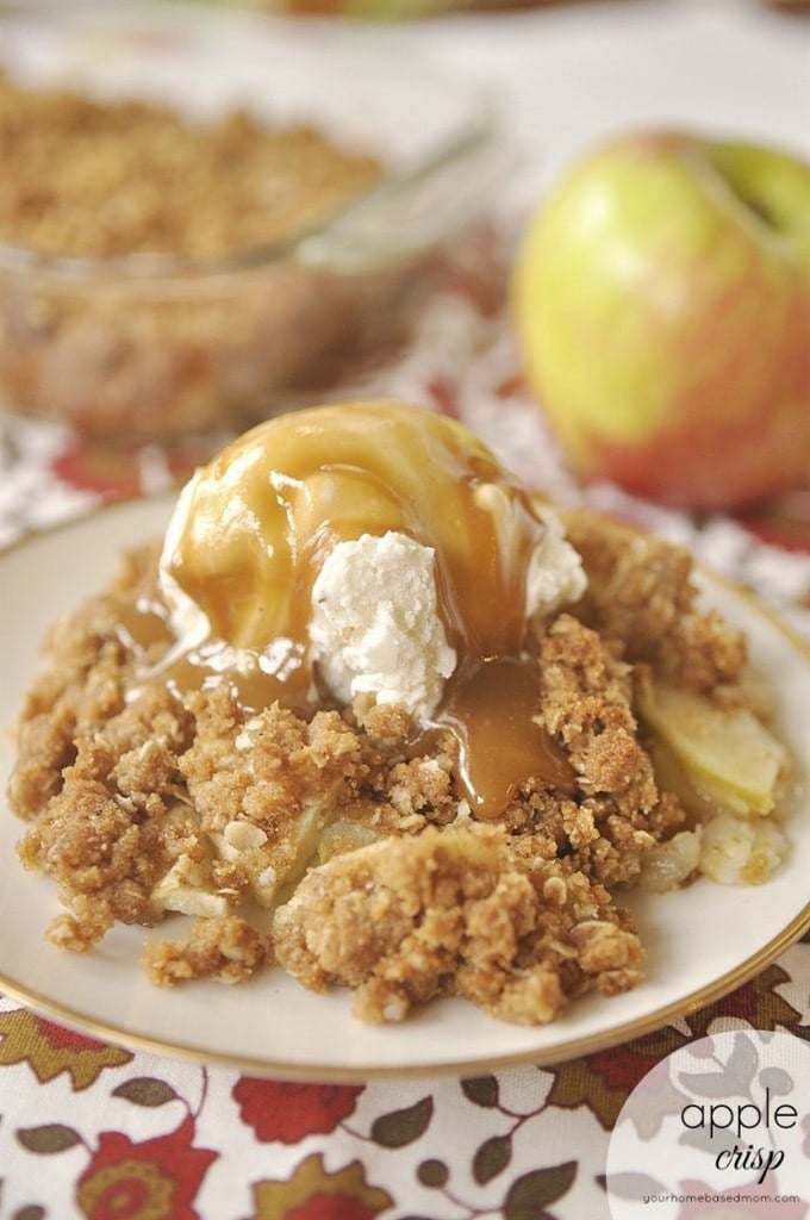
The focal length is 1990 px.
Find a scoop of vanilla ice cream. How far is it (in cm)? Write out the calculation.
Pixel: (357, 559)
Endpoints: (160, 570), (566, 545)
Size in pixels = √((566 − 160)² + (570 − 545)²) = 407 px
Real size ≈ 6.3 cm
Depth = focal length × real size / size in pixels = 1990 × 6.3 / 407 = 30.8 cm
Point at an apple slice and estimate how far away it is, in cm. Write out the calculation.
Pixel: (717, 747)
Endpoints: (646, 690), (774, 794)
Size in pixels = √((774 − 646)² + (794 − 690)²) = 165 px
Real size ≈ 2.6 cm
Depth = focal length × real size / size in pixels = 1990 × 2.6 / 165 = 31.4 cm
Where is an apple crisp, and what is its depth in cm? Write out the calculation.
Pixel: (382, 803)
Endpoints: (29, 821), (778, 778)
Size in pixels = √((778 − 29)² + (821 − 778)²) = 750 px
Real size ≈ 11.3 cm
Depth = focal length × real size / size in pixels = 1990 × 11.3 / 750 = 30.0 cm
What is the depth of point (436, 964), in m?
0.278
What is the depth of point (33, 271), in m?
0.415
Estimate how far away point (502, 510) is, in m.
0.313
